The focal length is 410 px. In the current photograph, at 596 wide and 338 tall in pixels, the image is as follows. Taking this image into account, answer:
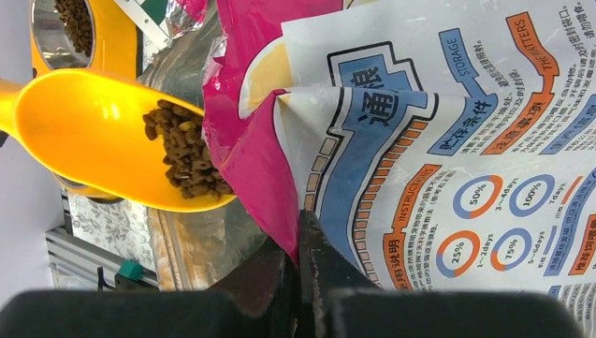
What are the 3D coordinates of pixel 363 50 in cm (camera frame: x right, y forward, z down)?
(2.6, 16.1, -4.7)

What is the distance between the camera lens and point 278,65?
0.503 ft

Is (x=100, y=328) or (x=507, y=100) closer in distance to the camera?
(x=100, y=328)

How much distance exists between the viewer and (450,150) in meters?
0.178

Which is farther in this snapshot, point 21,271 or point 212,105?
point 21,271

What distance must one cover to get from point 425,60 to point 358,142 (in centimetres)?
4.6

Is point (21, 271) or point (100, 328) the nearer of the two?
point (100, 328)

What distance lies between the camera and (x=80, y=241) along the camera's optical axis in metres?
0.755

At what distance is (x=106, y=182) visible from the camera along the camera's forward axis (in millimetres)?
211

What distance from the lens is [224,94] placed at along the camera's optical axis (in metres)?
0.149

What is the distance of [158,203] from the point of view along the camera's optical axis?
204 mm

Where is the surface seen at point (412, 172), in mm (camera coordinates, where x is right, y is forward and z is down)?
(49, 174, 2)

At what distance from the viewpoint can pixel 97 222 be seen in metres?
0.706

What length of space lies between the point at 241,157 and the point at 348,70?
64 millimetres

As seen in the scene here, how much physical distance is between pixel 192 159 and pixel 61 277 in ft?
2.584

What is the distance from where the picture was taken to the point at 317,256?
3.83 inches

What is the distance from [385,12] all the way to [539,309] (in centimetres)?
15.2

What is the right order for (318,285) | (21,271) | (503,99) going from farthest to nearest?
(21,271) > (503,99) > (318,285)

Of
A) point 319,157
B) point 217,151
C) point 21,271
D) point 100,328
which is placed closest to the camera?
point 100,328

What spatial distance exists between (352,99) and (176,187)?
0.106m

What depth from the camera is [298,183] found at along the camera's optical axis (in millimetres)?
142

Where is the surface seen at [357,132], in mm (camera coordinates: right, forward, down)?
(23, 156, -14)

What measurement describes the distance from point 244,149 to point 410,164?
0.082 meters
